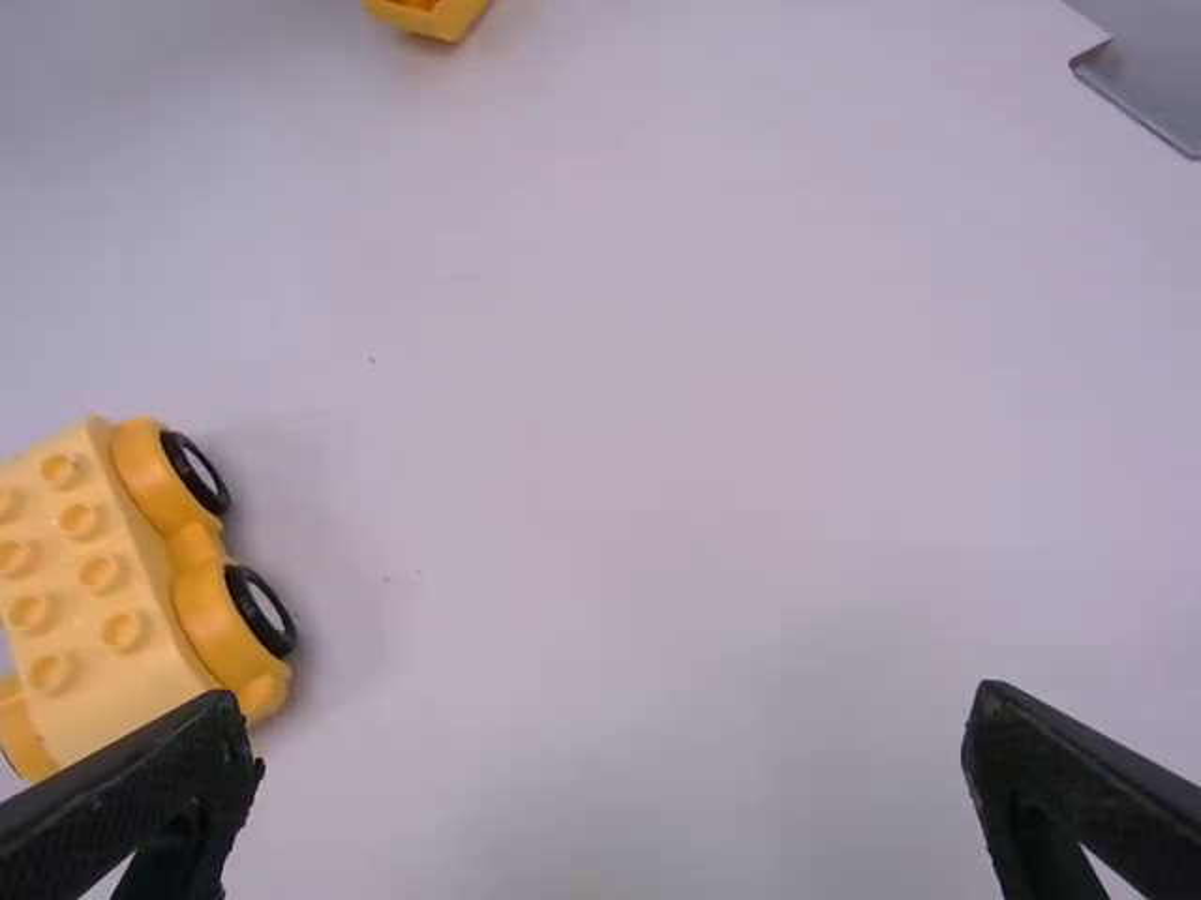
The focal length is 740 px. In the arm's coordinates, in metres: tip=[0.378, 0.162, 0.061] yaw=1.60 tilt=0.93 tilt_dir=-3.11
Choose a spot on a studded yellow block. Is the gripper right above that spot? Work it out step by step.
Studded yellow block: pixel (106, 542)
Going straight down, the gripper lands at: (614, 782)
Gap right in the picture ≈ -0.120 m
Gap up in the picture ≈ 0.051 m
Picture right, in the arm's axes = (cos(yaw), sin(yaw)) = (cos(1.60), sin(1.60)) = (-0.029, 1.000)
Picture up, in the arm's axes = (-sin(yaw), cos(yaw)) = (-1.000, -0.029)
Move = gap right × picture right + gap up × picture up = -0.120 × (-0.029, 1.000) + 0.051 × (-1.000, -0.029) = (-0.048, -0.121) m
New position = tip + move = (0.378, 0.162) + (-0.048, -0.121) = (0.330, 0.041) m
Length of the move = √((-0.048)² + (-0.121)²) = 0.130 m
Lined up (within 0.02 m)? 0.130 ≥ 0.02, so no
